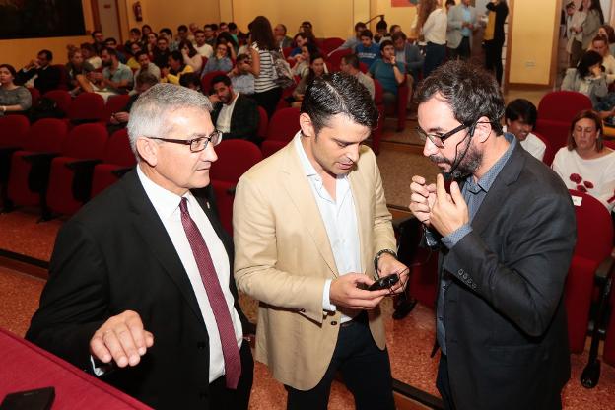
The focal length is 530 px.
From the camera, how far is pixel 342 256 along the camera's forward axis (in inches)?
72.0

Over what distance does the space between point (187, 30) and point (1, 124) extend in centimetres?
846

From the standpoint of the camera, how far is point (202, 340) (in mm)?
1567

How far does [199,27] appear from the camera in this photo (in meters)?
14.5

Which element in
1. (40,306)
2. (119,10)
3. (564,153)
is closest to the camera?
(40,306)

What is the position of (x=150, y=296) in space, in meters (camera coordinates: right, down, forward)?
(-0.43, 0.25, 1.46)

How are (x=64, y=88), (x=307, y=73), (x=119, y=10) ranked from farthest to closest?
1. (x=119, y=10)
2. (x=64, y=88)
3. (x=307, y=73)

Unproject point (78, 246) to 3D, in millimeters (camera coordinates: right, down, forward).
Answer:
(-578, 106, 1348)

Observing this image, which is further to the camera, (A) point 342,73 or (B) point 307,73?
(B) point 307,73

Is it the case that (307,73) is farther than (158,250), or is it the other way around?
(307,73)

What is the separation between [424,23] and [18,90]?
6.11 meters

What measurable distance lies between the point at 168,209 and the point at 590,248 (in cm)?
238

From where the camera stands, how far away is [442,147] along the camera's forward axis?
1554 mm

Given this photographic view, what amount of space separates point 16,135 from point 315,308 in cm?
538

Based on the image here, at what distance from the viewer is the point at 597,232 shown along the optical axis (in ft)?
9.48

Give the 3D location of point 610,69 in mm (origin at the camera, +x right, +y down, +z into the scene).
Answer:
(3543, -1584, 6250)

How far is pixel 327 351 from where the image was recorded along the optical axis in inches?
69.7

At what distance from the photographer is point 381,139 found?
689cm

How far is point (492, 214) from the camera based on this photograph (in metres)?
1.47

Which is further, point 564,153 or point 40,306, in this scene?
point 564,153

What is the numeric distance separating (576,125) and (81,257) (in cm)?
353

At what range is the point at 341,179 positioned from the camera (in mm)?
1847

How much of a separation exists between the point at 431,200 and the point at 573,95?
464 cm
